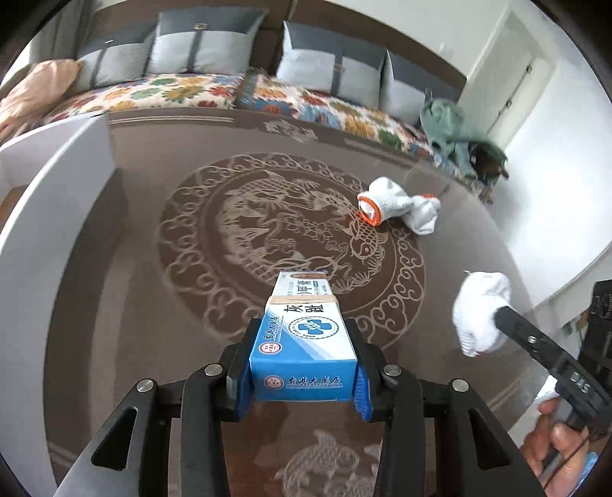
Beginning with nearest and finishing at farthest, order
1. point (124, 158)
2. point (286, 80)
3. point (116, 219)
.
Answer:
point (116, 219) → point (124, 158) → point (286, 80)

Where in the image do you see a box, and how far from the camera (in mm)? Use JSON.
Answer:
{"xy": [302, 340], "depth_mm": 96}

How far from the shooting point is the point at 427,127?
984mm

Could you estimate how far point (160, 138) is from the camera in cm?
32.4

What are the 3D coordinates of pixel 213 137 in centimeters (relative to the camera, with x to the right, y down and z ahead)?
(-15.4, -23.0, 35.8)

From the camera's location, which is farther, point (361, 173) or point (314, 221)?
point (361, 173)

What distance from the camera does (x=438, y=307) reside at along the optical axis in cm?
28.7

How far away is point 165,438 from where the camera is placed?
5.3cm

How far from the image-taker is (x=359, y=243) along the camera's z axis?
12.04 inches

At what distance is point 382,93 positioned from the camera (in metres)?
1.005

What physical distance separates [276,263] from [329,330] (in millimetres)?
156

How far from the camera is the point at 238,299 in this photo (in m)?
0.218

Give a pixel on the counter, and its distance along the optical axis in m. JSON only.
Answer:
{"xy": [153, 305], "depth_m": 0.188}

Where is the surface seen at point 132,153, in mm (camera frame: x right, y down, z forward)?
(-280, -189, 288)

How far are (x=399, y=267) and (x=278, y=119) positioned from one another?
1.364ft

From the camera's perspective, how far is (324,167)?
38.9cm

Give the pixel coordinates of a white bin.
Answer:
(58, 183)

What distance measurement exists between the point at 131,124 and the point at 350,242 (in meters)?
0.500

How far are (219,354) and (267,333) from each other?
11.1cm

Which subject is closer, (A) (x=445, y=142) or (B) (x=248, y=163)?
(B) (x=248, y=163)
